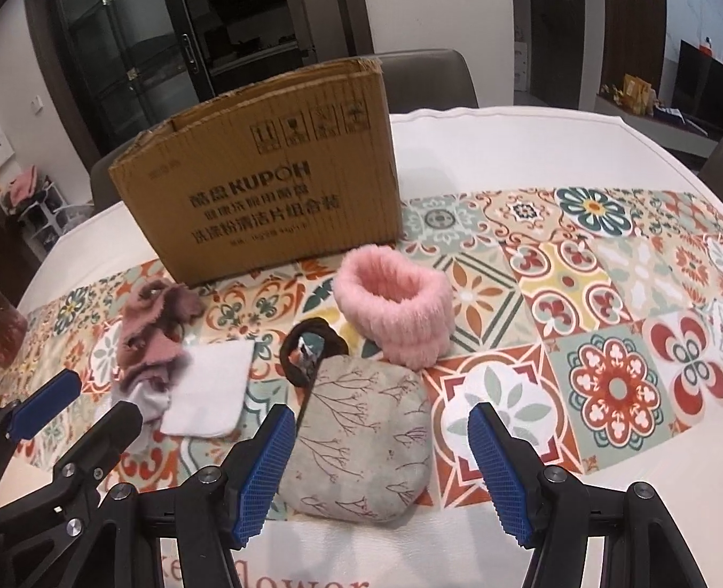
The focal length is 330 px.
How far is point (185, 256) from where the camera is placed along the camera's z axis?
277 millimetres

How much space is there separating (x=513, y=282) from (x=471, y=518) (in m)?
0.18

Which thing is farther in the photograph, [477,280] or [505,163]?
[505,163]

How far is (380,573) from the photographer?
0.13 metres

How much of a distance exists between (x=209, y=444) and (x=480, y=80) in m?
1.51

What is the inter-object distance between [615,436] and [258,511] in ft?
0.68

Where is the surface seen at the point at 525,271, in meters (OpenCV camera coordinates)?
(0.134, -0.020, 0.247)

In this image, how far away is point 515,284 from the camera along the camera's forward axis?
0.793ft

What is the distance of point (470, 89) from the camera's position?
21.34 inches

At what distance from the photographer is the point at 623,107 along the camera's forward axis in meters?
1.44

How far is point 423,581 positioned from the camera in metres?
0.12

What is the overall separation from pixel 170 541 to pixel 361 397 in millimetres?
178

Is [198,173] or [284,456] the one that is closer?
[284,456]

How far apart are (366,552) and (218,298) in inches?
9.79

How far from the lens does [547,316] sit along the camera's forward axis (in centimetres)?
21.7

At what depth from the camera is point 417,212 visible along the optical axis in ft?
1.06

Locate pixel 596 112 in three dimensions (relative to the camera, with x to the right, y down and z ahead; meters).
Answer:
(1.710, -1.417, 1.716)

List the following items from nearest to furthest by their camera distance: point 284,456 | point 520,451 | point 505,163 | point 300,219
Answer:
1. point 520,451
2. point 284,456
3. point 300,219
4. point 505,163

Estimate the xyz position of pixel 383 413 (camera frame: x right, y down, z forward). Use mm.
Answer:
(12, 67, 177)

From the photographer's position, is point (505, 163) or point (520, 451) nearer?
point (520, 451)

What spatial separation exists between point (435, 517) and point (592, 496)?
114 millimetres

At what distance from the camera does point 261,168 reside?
22.5 cm

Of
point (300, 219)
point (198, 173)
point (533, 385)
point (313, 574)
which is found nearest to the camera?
point (313, 574)
